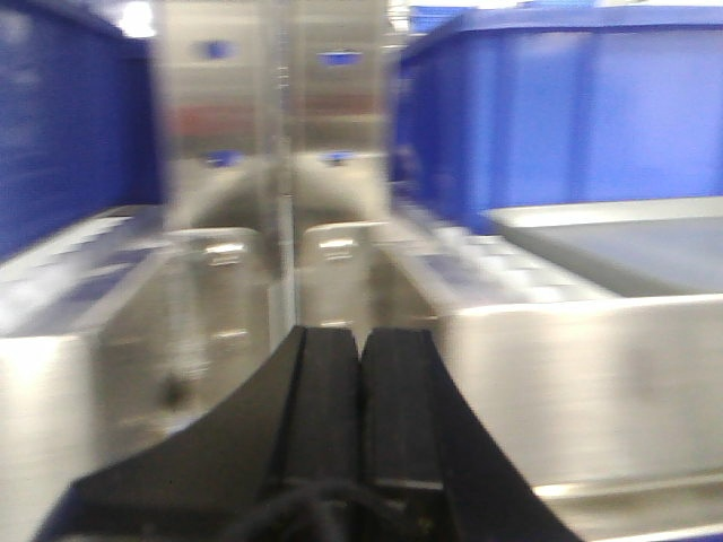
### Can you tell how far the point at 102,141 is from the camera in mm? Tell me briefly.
The depth is 484 millimetres.

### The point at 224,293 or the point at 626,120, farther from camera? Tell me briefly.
I think the point at 626,120.

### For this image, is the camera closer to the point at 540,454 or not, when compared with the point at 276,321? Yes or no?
Yes

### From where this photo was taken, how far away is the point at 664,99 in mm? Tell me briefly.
The depth is 417 millimetres.

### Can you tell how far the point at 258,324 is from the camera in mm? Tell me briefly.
That's 306 millimetres.

